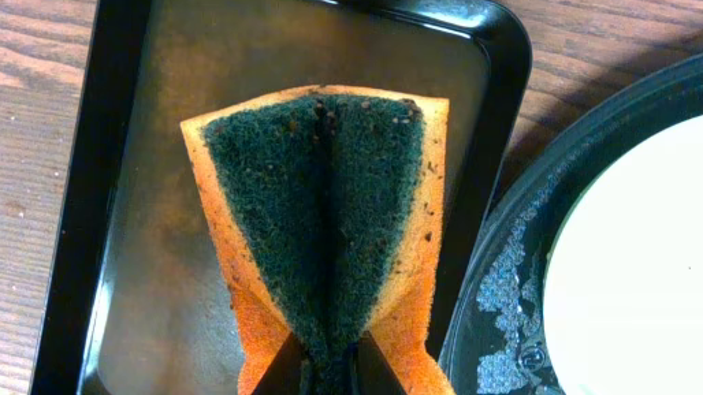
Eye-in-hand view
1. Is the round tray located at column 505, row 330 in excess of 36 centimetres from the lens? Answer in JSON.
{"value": false}
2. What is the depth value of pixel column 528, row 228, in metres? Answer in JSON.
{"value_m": 0.236}
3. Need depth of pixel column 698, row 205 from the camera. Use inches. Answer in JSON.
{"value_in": 9.2}
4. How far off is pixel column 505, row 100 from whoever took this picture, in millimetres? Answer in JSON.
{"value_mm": 209}
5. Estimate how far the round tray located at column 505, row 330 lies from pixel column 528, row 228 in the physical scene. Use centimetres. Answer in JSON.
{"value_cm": 5.7}
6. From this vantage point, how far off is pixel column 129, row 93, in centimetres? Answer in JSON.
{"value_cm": 21.8}
